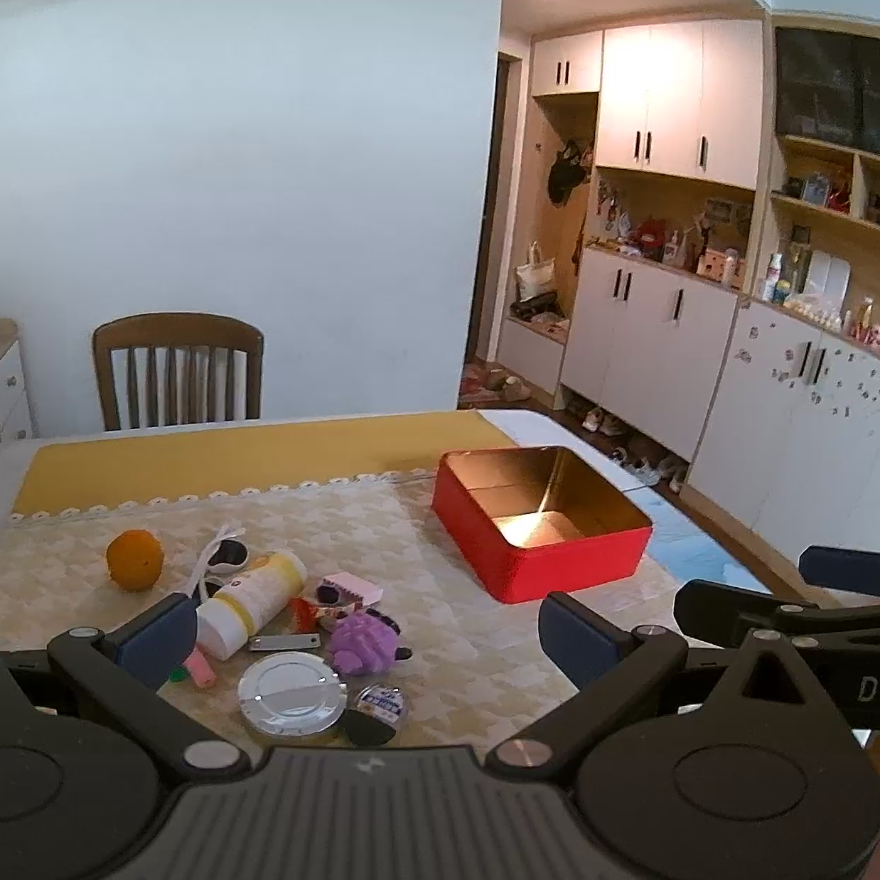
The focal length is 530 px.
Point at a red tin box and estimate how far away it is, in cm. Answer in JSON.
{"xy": [537, 522], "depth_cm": 61.7}
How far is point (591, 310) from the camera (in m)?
2.552
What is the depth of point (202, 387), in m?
1.312
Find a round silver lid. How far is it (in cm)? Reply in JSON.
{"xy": [293, 694], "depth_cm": 34.0}
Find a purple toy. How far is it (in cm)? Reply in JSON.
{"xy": [364, 643], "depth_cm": 36.5}
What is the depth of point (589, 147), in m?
2.616
